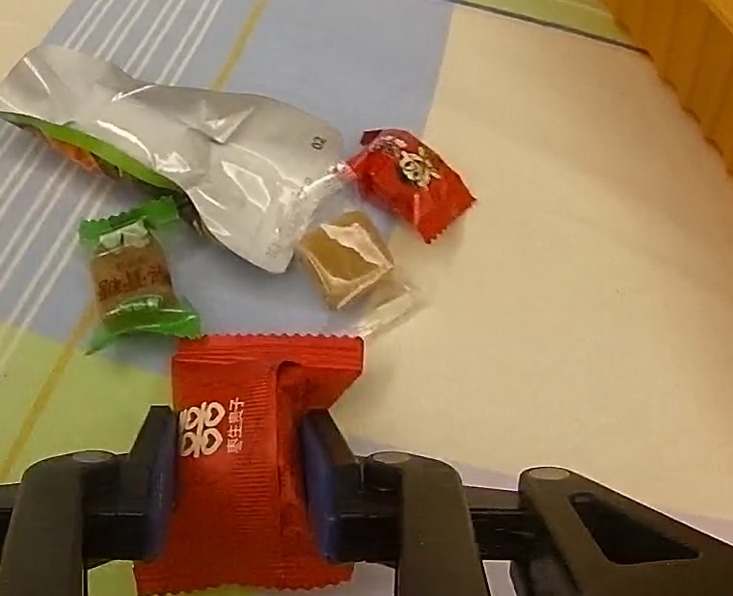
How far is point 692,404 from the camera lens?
0.19 meters

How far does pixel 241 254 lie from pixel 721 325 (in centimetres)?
14.6

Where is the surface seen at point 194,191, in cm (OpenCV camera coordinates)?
(-4.6, -2.9, 19.0)

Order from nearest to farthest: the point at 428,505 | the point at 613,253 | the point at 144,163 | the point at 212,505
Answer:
the point at 428,505 < the point at 212,505 < the point at 144,163 < the point at 613,253

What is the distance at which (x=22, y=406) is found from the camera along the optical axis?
17.6cm

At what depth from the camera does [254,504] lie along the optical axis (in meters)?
0.13

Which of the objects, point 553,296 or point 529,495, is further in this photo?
point 553,296

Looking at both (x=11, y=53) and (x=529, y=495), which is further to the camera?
(x=11, y=53)

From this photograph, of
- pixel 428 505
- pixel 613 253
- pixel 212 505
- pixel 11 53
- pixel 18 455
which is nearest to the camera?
pixel 428 505

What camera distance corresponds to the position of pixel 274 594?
159mm

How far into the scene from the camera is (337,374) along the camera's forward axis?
0.494 ft

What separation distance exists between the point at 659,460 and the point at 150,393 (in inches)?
5.42

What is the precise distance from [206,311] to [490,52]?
0.462 ft

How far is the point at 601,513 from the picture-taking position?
3.41 inches

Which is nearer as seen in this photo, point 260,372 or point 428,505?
point 428,505

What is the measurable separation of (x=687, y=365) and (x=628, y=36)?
13.9 cm

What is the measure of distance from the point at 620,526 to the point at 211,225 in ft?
0.45

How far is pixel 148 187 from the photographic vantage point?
0.20 metres

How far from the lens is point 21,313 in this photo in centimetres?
18.9

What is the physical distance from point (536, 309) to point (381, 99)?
88 millimetres

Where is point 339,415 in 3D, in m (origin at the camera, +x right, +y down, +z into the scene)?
(-0.006, 0.030, 0.183)

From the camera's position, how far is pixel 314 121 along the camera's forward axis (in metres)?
0.20

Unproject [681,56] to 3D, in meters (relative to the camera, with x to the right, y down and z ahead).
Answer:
(0.112, -0.080, 0.224)
